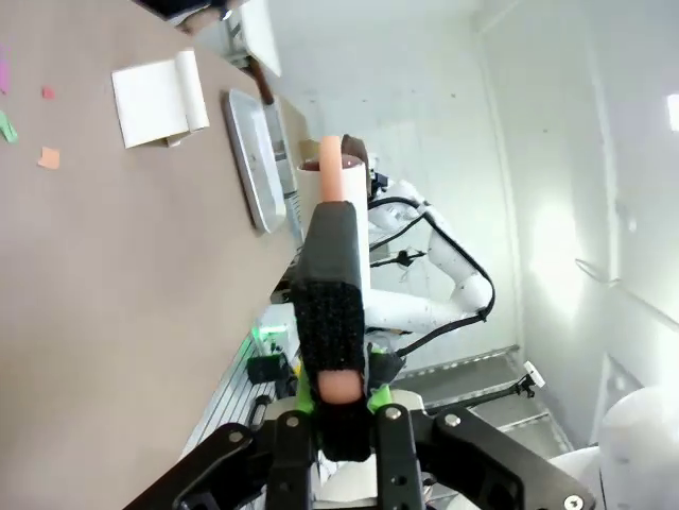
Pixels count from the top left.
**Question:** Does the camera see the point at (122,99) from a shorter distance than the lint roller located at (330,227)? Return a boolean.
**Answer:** false

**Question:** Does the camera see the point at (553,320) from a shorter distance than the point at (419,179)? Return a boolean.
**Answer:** true

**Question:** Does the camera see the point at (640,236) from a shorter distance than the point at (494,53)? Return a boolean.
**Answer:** true

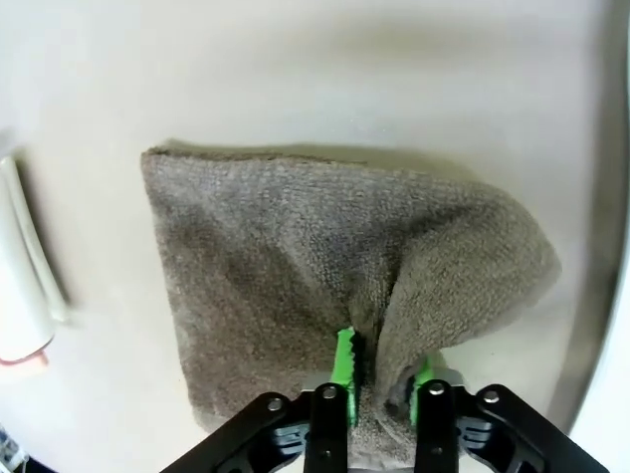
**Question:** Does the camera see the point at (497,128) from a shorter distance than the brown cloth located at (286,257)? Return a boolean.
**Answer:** true

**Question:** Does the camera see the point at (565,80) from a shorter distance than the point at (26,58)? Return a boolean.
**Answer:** true

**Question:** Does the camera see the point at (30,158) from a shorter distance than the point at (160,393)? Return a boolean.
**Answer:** true

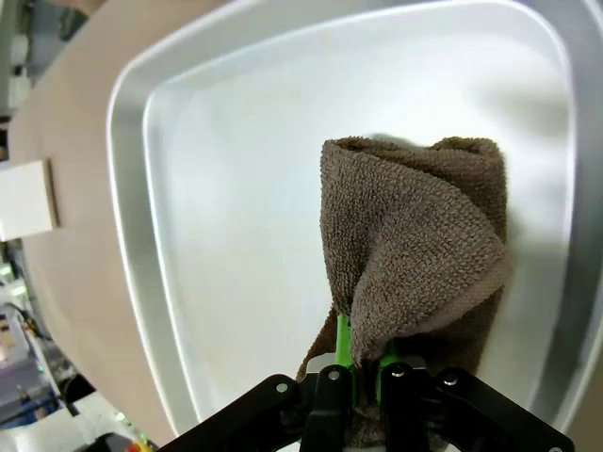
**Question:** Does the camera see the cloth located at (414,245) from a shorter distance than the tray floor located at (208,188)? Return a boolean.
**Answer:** true

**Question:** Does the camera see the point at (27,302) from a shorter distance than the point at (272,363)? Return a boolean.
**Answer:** false

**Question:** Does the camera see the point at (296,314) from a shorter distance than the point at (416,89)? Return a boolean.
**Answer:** false

